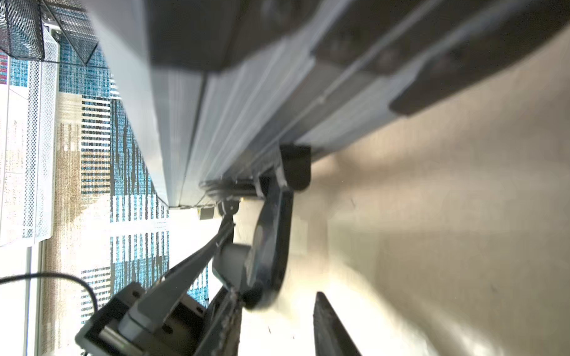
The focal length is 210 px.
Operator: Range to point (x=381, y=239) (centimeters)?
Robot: 10.2 cm.
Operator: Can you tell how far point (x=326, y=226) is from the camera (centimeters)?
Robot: 13.7 cm.
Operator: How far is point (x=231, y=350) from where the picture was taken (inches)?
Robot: 2.9 in.
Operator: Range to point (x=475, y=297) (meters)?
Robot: 0.072 m.
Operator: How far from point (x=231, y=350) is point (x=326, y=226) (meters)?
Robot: 0.082 m.
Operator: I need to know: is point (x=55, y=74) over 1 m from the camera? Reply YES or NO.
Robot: NO.
